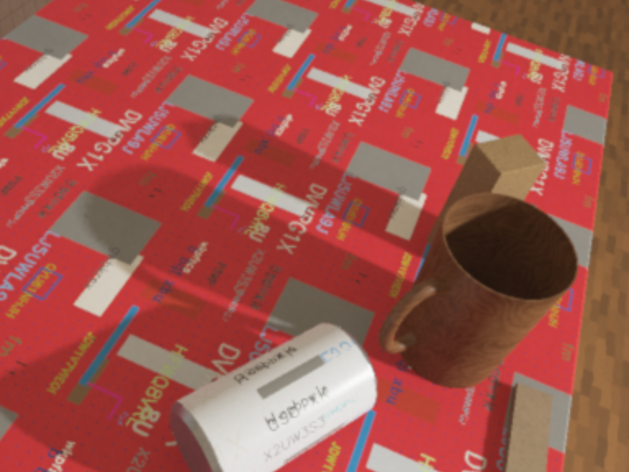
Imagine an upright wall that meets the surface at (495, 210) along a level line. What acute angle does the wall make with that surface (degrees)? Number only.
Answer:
1
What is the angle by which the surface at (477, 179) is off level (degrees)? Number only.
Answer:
90
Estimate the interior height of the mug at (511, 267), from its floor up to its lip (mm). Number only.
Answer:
119
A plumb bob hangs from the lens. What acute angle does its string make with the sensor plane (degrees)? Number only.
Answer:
48
